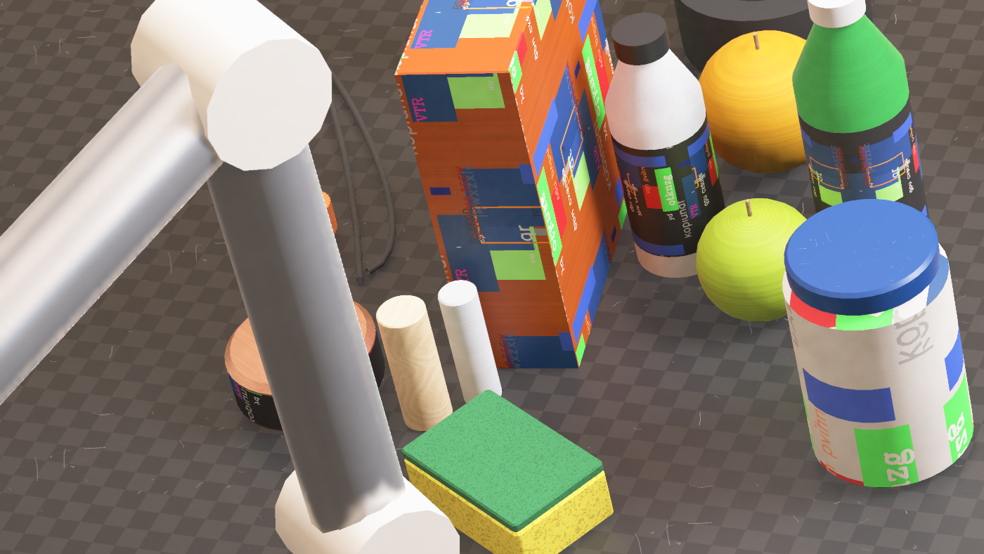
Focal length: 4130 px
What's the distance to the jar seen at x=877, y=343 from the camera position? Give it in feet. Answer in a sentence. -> The depth at the jar seen at x=877, y=343 is 6.8 feet.
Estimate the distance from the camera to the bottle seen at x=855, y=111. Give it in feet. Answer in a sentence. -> The distance between the camera and the bottle seen at x=855, y=111 comes out to 7.2 feet.
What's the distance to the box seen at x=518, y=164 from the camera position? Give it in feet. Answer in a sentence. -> The camera is separated from the box seen at x=518, y=164 by 7.1 feet.
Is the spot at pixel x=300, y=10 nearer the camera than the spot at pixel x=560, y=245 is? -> no
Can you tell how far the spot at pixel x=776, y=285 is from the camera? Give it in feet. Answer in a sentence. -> The camera sees the spot at pixel x=776, y=285 at a depth of 7.3 feet.
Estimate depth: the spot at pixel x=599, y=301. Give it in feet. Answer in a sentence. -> The distance from the camera to the spot at pixel x=599, y=301 is 7.5 feet.
